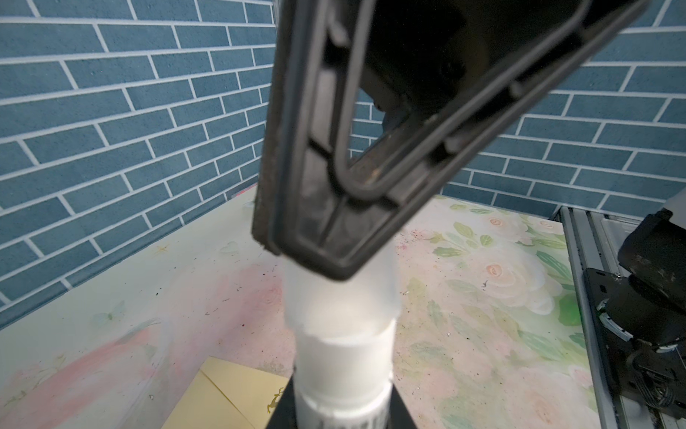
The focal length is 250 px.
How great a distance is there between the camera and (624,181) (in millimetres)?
505

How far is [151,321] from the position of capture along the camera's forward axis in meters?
0.349

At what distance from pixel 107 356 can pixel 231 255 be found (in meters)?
0.209

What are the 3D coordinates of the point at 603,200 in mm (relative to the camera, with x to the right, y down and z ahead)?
(539, -26, 532)

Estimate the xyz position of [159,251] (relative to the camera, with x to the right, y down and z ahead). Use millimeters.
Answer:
(-360, 68, 475)

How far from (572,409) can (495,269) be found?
196 mm

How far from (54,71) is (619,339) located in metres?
0.841

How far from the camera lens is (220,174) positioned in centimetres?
64.0

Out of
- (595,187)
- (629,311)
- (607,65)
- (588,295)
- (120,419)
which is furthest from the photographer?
(595,187)

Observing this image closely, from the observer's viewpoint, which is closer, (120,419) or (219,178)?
(120,419)

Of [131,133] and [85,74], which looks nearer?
[85,74]

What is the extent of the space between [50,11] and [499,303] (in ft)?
2.446

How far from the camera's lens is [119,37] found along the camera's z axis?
0.427 meters

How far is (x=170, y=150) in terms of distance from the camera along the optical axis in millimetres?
526

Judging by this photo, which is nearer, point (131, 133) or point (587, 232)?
point (131, 133)

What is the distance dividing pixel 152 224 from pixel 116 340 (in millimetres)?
263

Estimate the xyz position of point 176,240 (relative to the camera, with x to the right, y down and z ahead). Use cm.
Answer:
(-34.5, 5.0, 50.4)

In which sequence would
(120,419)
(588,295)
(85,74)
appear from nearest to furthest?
(120,419)
(588,295)
(85,74)

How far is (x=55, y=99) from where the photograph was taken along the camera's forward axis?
37.6cm

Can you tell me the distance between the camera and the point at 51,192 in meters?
0.387

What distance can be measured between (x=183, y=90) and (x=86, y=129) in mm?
181

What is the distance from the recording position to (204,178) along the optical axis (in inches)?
23.78

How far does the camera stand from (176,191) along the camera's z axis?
0.553 metres
